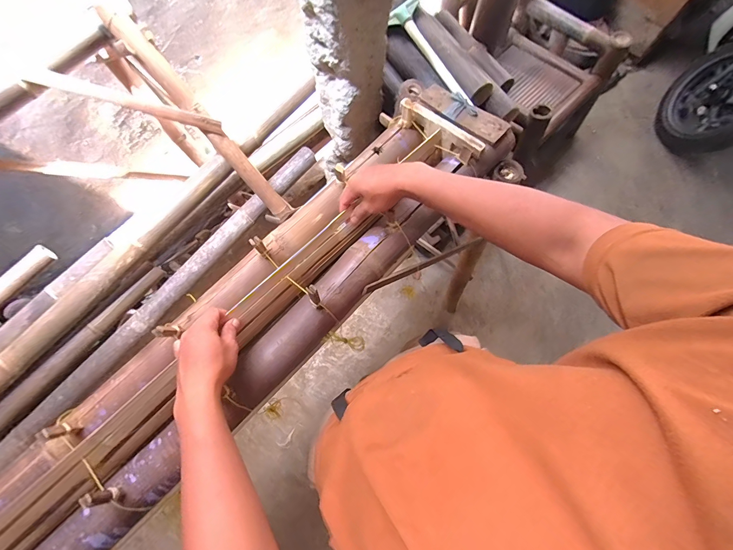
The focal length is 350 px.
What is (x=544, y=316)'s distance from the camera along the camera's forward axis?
1.506m

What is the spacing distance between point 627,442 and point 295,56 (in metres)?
1.795

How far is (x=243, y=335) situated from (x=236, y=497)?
0.782ft

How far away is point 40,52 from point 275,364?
102.9cm

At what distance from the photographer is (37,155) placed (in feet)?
3.470

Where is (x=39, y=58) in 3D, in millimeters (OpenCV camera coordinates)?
(-826, -546, 878)

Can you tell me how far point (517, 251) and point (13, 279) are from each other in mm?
1556

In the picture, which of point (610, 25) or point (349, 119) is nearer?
point (349, 119)

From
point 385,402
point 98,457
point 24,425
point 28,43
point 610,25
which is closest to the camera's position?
point 385,402

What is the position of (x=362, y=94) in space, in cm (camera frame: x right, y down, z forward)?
(-0.9, -46.1, 88.8)

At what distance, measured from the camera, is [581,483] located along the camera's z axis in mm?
196

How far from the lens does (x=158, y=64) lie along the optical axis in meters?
0.820

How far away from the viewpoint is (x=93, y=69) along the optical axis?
1011mm

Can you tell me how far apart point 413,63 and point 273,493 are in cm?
151.6

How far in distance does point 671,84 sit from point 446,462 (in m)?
2.565

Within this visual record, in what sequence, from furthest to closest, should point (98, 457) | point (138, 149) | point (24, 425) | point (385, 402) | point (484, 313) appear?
point (484, 313)
point (138, 149)
point (24, 425)
point (98, 457)
point (385, 402)

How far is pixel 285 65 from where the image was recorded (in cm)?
156.3

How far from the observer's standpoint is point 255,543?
13.25 inches

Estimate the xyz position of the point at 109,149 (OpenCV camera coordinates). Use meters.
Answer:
(-0.906, -0.442, 1.227)

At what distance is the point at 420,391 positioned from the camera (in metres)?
0.404

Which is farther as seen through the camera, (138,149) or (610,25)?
(610,25)

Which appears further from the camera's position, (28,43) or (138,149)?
(138,149)

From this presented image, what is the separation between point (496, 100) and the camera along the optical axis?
907mm
